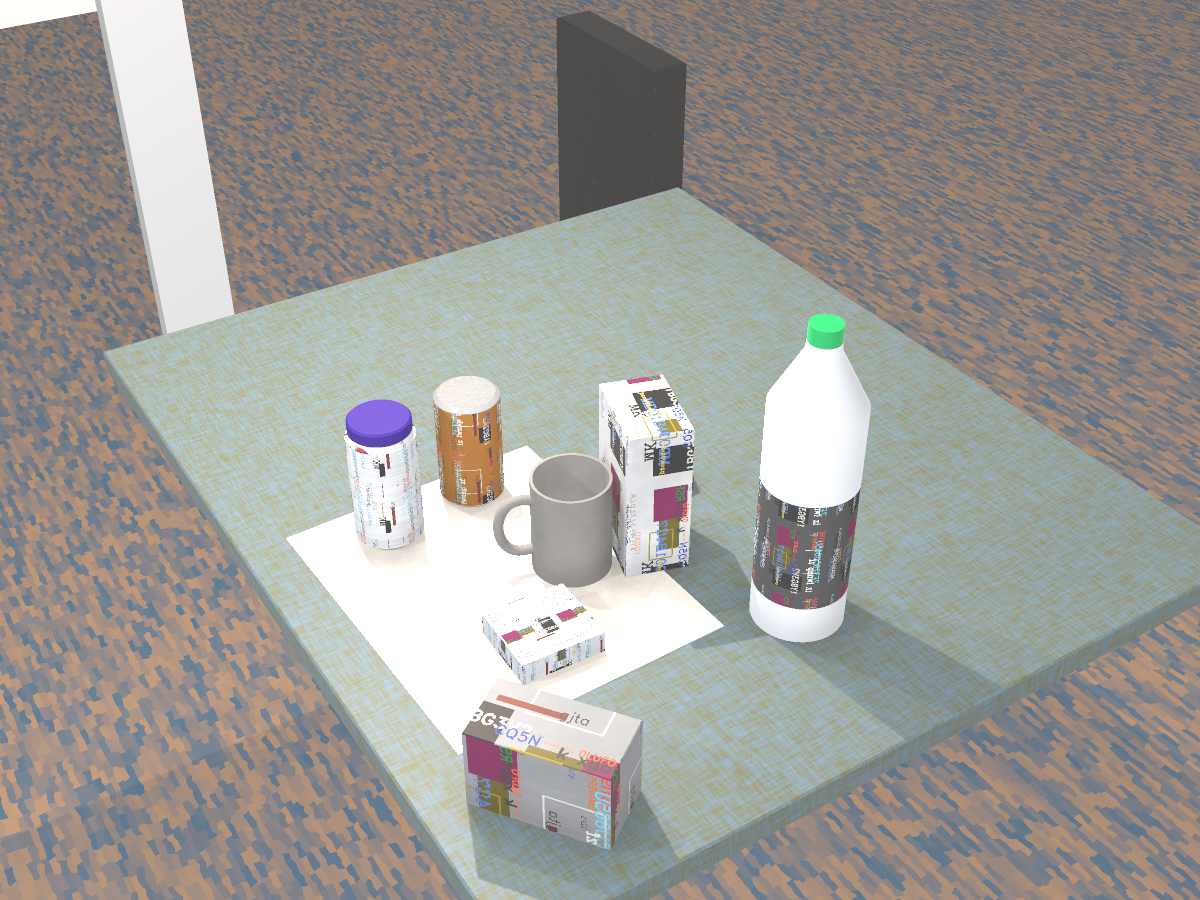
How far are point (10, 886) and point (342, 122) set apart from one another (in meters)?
2.860

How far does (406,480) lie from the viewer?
1397 mm

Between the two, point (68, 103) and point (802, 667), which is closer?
point (802, 667)

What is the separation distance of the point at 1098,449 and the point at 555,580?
2.072 metres

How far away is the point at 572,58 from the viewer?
2.587m

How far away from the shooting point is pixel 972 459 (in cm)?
156.5

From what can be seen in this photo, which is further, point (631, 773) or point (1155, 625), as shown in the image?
point (1155, 625)

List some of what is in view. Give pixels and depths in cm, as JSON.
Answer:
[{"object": "jar", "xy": [384, 474], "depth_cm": 138.1}, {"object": "can", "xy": [469, 440], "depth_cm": 144.3}]

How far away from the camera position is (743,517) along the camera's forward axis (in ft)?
4.870

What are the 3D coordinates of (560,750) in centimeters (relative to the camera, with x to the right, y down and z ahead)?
(-3.0, 23.0, 112.1)

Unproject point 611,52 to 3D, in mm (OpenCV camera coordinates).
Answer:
(19, -669, 2471)

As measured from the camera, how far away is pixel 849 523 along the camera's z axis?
1274 mm

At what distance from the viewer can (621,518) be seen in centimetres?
138.4

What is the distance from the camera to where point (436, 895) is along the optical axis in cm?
220.9

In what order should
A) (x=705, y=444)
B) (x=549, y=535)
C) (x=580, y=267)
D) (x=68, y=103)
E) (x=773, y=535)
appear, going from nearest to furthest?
(x=773, y=535)
(x=549, y=535)
(x=705, y=444)
(x=580, y=267)
(x=68, y=103)

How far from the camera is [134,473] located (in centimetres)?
306.8

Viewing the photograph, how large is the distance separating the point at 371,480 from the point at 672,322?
54.3cm

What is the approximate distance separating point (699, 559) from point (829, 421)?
281 mm
